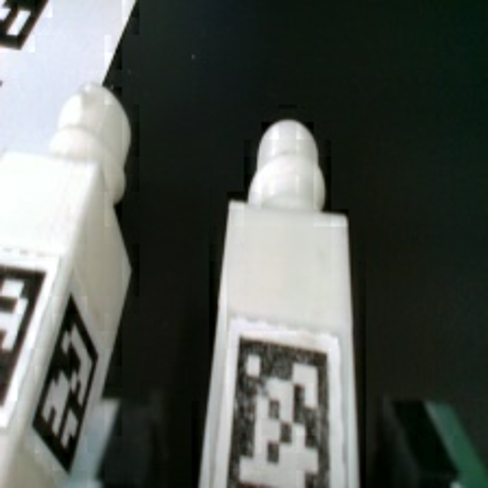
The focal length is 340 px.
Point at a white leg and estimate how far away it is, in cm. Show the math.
Position in the image: (284, 306)
Opposite edges: (218, 303), (351, 303)
Apparent size = 351 − 218 = 133 px
Actual size ≈ 3.1 cm
Depth = focal length × actual size / apparent size = 340 × 3.1 / 133 = 7.9 cm
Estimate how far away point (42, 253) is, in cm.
8.5
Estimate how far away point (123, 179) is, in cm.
11.6
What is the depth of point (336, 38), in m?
0.165
